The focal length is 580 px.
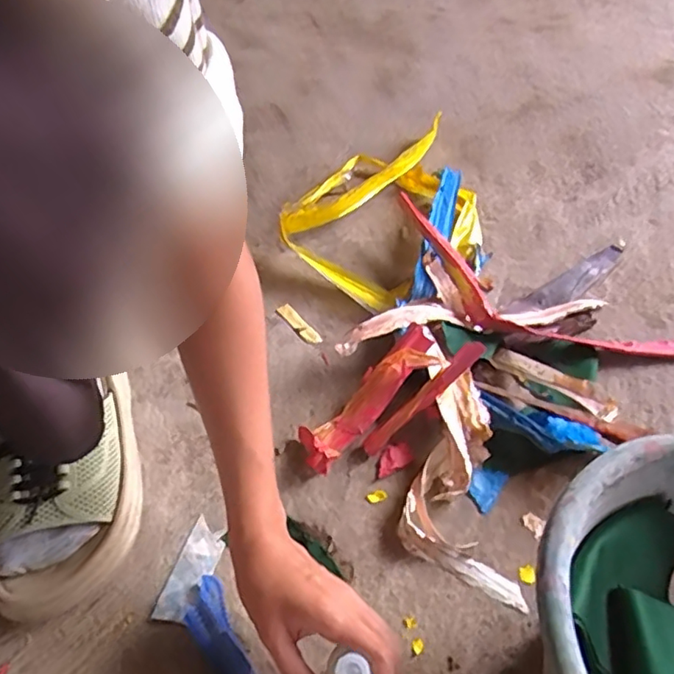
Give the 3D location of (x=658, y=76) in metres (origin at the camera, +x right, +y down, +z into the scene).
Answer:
(0.558, -0.453, 1.007)

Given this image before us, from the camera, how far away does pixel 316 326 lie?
2.032 ft

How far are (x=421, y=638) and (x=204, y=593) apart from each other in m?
0.17

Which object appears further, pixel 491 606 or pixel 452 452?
pixel 452 452

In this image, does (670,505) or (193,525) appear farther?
(193,525)

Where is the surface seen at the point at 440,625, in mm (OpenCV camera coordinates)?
(78, 217, 436)

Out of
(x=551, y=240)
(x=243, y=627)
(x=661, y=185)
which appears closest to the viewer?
(x=243, y=627)

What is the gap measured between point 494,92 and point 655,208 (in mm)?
339

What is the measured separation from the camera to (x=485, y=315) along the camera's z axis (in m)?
0.58

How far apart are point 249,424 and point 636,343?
16.96 inches

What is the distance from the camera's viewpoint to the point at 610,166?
0.82 meters

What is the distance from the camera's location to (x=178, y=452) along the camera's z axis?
519 mm

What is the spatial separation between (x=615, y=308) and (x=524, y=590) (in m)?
0.34

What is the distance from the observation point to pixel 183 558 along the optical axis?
1.499ft

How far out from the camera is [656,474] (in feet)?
1.24

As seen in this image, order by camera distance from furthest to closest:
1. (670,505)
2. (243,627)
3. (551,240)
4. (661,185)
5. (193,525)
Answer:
(661,185)
(551,240)
(193,525)
(243,627)
(670,505)

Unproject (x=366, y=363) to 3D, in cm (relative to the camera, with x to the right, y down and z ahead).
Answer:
(3.0, 2.7, 58.9)

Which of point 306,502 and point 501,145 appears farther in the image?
point 501,145

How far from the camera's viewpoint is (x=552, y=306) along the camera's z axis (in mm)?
646

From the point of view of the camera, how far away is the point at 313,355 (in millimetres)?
596

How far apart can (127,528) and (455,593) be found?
0.852ft

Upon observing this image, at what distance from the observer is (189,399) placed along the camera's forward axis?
55.4 cm

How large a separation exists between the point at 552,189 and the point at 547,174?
0.125 feet
